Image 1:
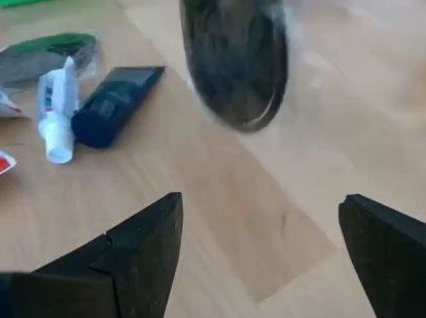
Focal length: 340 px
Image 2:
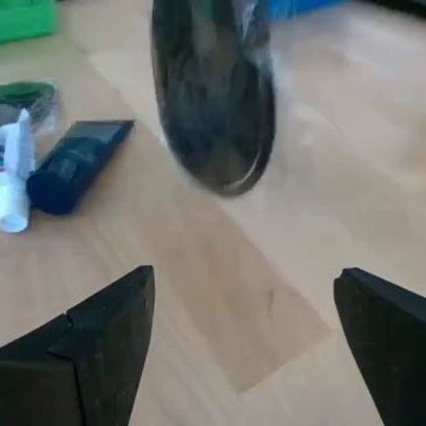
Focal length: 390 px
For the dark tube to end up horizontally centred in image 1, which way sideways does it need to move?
right

